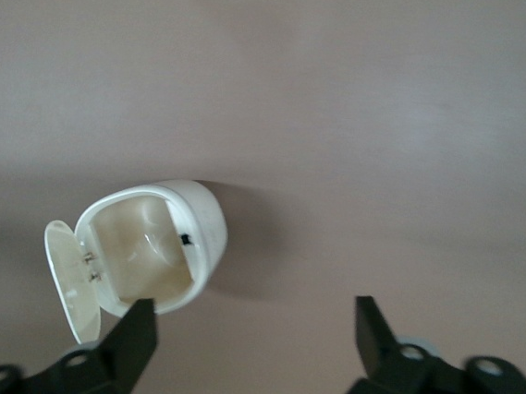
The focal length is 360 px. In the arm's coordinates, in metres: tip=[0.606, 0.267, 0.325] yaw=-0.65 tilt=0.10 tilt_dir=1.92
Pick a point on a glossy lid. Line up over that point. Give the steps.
Glossy lid: at (70, 271)
Spot straight below the gripper: (296, 194)
Gap right in the image ≈ -0.209 m
Gap up in the image ≈ -0.051 m
Image right, in the arm's axes = (cos(yaw), sin(yaw)) = (cos(-0.65), sin(-0.65)) = (0.796, -0.605)
Image up, in the arm's axes = (-sin(yaw), cos(yaw)) = (0.605, 0.796)
Move = gap right × image right + gap up × image up = -0.209 × (0.796, -0.605) + (-0.051) × (0.605, 0.796) = (-0.197, 0.086) m
New position = tip + move = (0.606, 0.267) + (-0.197, 0.086) = (0.409, 0.353) m
Distance to move = √((-0.197)² + 0.086²) = 0.215 m
Lined up before the move (within 0.02 m)? 0.215 ≥ 0.02, so no
